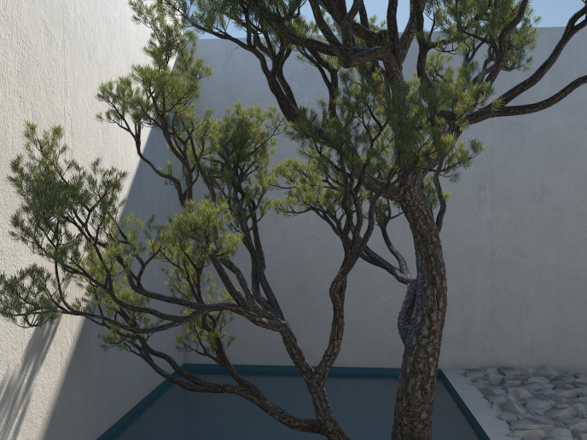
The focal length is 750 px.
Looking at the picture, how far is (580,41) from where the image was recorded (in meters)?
6.20

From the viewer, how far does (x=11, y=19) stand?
3032mm

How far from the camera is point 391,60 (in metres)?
2.89

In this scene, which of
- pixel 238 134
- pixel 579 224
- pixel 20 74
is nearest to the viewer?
pixel 20 74

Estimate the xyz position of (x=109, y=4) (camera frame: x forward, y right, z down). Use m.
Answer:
(4.36, -1.07, -1.25)

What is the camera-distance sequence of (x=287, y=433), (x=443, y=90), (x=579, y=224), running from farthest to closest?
(x=579, y=224)
(x=287, y=433)
(x=443, y=90)

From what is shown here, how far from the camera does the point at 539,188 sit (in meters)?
6.21

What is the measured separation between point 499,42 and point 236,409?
3.24 meters

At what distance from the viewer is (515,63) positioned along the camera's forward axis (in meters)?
4.08

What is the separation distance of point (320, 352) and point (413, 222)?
310 centimetres

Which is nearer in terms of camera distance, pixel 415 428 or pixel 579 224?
pixel 415 428

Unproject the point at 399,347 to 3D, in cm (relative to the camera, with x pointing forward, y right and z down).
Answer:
(626, 87, 105)

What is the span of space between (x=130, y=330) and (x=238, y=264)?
3623mm

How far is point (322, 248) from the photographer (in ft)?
20.7

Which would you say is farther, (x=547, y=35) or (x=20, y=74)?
(x=547, y=35)

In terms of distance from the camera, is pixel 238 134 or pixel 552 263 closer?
pixel 238 134

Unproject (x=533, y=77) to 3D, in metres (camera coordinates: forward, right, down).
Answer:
(2.66, 0.82, -0.49)

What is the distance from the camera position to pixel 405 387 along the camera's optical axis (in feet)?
10.7

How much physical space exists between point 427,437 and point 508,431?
4.15ft

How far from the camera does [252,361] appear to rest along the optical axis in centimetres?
634

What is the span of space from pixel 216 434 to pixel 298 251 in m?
2.25

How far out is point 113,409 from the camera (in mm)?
4368

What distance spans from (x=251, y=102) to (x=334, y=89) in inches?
137
